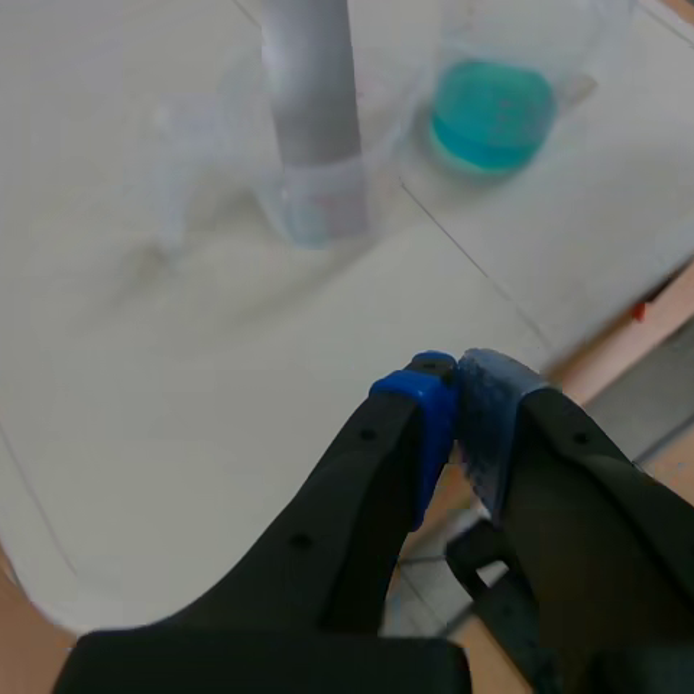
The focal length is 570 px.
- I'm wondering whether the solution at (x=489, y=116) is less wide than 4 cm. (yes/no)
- No.
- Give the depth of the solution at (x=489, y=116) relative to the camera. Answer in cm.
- About 32.6 cm.
